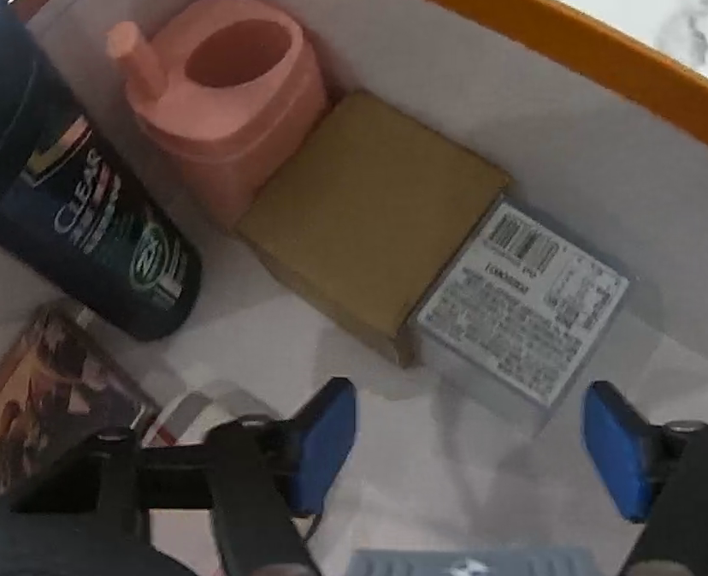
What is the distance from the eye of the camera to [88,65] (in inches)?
6.71

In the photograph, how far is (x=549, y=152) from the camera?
0.15 metres

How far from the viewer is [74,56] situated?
165 mm

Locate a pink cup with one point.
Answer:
[228,95]

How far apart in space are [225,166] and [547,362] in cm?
10.1

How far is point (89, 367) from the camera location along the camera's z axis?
19.9cm

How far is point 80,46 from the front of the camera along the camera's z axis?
164 mm

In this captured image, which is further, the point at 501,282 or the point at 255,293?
the point at 255,293

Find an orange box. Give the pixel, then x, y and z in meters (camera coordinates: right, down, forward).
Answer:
(661, 78), at (0.057, -0.039, 0.106)

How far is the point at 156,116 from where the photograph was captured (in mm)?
169

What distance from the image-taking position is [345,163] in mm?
184

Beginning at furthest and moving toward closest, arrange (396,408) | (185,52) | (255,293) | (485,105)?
1. (255,293)
2. (396,408)
3. (185,52)
4. (485,105)

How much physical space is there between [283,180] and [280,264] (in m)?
0.03

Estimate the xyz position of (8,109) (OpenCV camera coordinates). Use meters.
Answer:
(-0.072, -0.034, 0.114)

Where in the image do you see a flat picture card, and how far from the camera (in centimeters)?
(31, 409), 19.7 centimeters

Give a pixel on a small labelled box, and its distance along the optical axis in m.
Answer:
[528,317], 0.159 m

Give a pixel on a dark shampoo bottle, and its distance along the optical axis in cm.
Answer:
(48, 187), 13.6 cm

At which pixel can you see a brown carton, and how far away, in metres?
(373,222), 0.176 metres

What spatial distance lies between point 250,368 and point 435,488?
0.07 m

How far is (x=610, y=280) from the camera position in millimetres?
157

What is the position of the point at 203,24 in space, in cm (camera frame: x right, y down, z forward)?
(-4.8, -7.7, 17.8)

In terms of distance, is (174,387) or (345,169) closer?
(345,169)

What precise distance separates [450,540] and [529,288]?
0.08 metres
